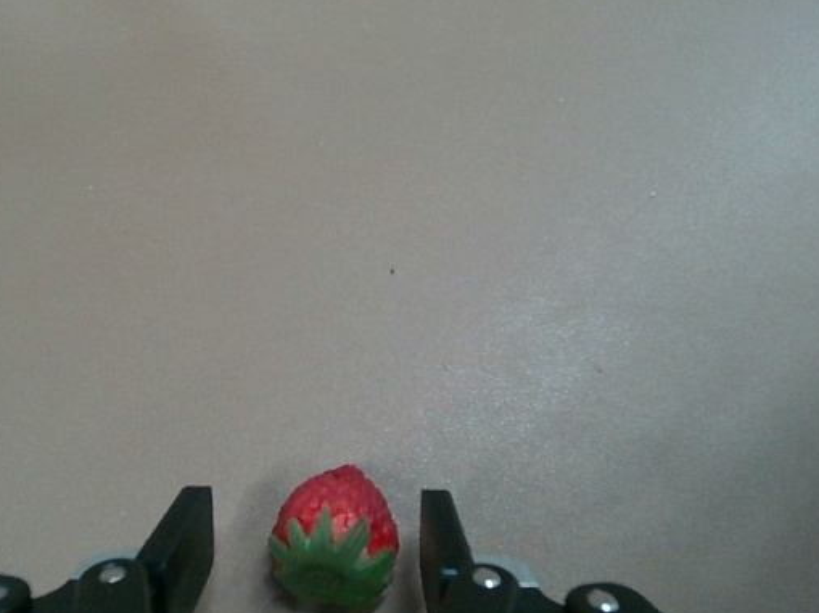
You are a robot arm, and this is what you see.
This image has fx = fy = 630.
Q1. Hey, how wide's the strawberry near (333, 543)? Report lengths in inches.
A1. Approximately 1.2 in.

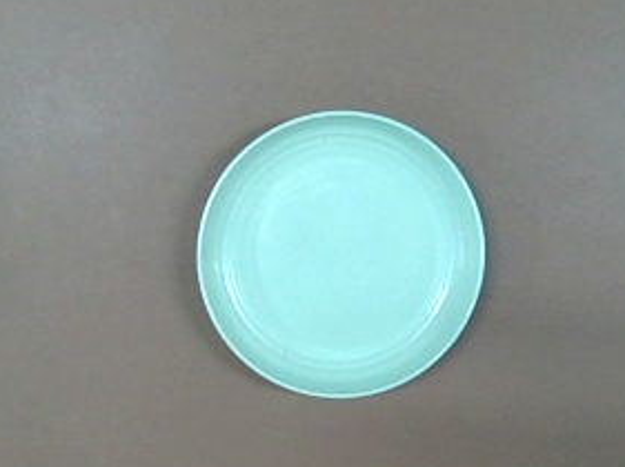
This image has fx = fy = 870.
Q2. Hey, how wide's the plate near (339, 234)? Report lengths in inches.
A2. Approximately 7.8 in.

